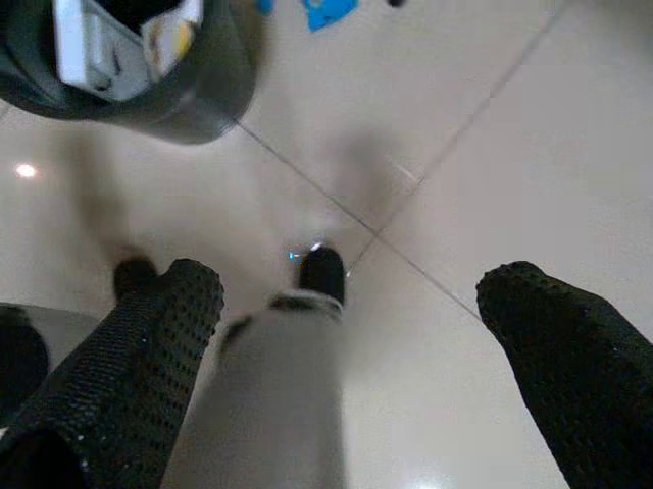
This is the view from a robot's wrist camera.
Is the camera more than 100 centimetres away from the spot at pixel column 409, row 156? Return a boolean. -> false
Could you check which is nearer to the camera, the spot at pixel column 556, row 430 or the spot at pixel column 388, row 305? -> the spot at pixel column 556, row 430
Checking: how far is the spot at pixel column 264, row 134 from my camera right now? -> 60.5 centimetres
